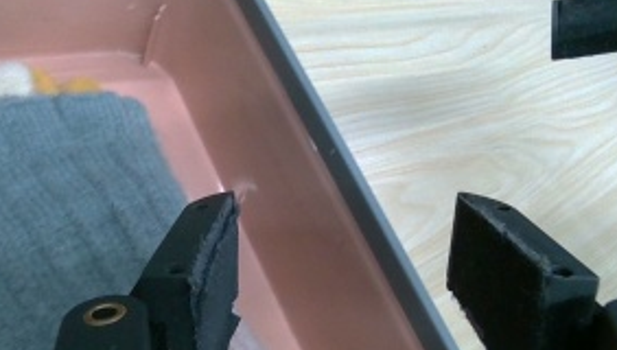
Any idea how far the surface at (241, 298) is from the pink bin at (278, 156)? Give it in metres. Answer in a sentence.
The real-world distance between the surface at (241, 298) and the pink bin at (278, 156) is approximately 0.072 metres.
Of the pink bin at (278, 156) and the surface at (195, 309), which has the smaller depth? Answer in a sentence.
Looking at the pink bin at (278, 156) and the surface at (195, 309), what sits nearer the lens is the surface at (195, 309).
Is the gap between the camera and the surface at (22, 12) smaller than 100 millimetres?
No.
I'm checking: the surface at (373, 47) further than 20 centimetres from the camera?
Yes.
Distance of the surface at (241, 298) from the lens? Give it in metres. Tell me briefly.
The surface at (241, 298) is at a depth of 0.225 metres.
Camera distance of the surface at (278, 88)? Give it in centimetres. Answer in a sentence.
Relative to the camera, the surface at (278, 88) sits at a depth of 19.6 centimetres.
